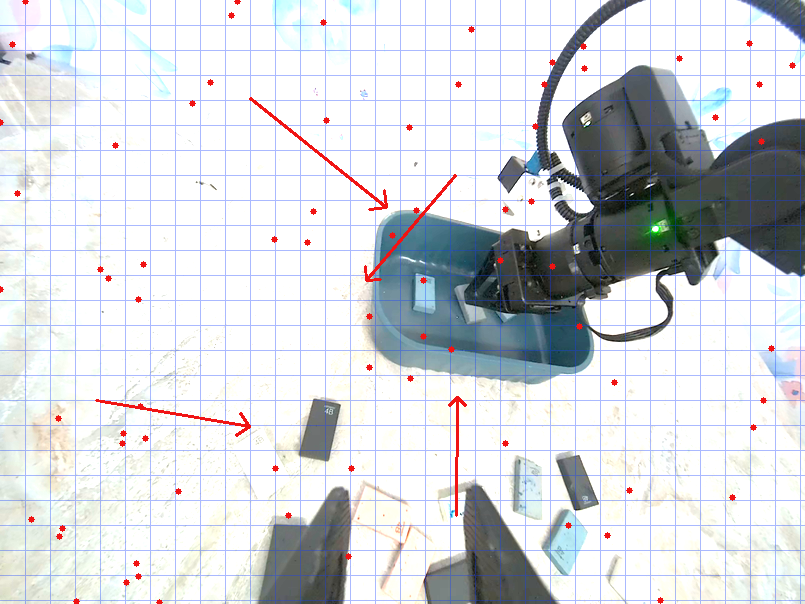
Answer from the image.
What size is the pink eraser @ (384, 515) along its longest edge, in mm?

45 mm

